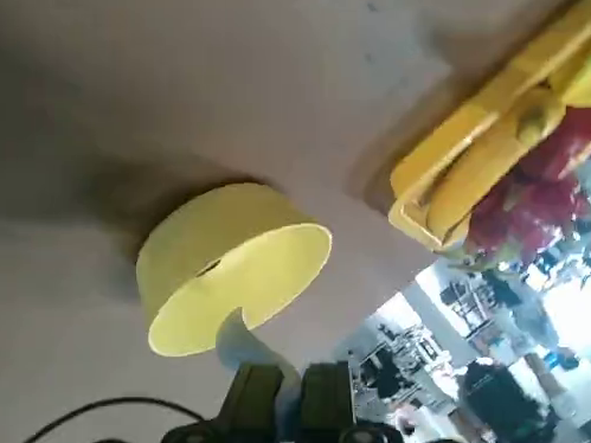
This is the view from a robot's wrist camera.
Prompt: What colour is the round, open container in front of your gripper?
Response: The round container is yellow.

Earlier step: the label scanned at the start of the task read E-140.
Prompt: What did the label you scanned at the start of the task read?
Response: E-140

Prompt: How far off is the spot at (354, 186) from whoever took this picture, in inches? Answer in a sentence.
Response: The range from the camera to the spot at (354, 186) is 13.8 inches.

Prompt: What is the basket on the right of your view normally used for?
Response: Holding or carrying things

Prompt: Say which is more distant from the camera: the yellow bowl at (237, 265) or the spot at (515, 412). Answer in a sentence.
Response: Of the yellow bowl at (237, 265) and the spot at (515, 412), the one with the larger depth is the spot at (515, 412).

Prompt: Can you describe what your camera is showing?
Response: A dark gripper holds a pale, curved object by a round yellow container on a plain surface, with a yellow basket of what looks like fruit to the right and a cluttered room behind.

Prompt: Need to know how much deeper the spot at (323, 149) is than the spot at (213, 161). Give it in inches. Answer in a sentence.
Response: The depth gap between the spot at (213, 161) and the farther spot at (323, 149) is 2.0 inches.

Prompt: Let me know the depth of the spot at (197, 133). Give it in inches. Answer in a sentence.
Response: The distance between the camera and the spot at (197, 133) comes out to 8.5 inches.

